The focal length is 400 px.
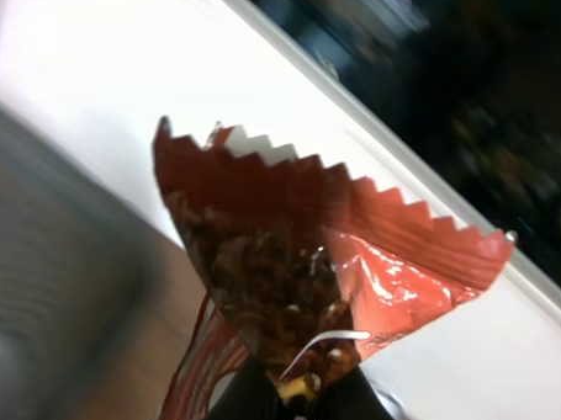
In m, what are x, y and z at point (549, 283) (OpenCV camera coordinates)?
(0.401, 0.110, 0.577)

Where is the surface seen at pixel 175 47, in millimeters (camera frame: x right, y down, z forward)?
(-134, -209, 517)

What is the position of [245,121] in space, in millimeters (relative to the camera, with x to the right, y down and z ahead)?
(-45, -119, 540)

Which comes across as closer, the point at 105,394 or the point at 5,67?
the point at 105,394

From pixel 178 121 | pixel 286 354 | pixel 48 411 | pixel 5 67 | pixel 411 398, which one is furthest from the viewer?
pixel 411 398

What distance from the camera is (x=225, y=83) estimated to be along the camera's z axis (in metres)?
0.521

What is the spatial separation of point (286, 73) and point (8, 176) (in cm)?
42.7

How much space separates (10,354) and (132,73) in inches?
14.62

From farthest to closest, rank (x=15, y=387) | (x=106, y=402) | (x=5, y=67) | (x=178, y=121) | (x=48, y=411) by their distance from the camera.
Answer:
1. (x=5, y=67)
2. (x=178, y=121)
3. (x=106, y=402)
4. (x=48, y=411)
5. (x=15, y=387)

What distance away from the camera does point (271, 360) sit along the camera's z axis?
0.074 m

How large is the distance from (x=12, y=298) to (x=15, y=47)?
36.2 centimetres

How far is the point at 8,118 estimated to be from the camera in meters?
0.642

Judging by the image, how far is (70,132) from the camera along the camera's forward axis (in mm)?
641

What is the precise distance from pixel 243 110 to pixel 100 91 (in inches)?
8.70

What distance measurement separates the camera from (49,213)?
1.944 feet

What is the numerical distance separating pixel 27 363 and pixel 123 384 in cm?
11.8

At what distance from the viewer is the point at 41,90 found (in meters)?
0.617

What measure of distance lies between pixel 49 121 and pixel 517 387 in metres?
0.864

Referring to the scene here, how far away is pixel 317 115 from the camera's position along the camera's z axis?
50.7cm

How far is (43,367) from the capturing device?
477 millimetres

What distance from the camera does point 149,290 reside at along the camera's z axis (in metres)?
0.616

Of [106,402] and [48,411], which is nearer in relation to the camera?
[48,411]

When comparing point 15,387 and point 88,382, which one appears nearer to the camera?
point 15,387
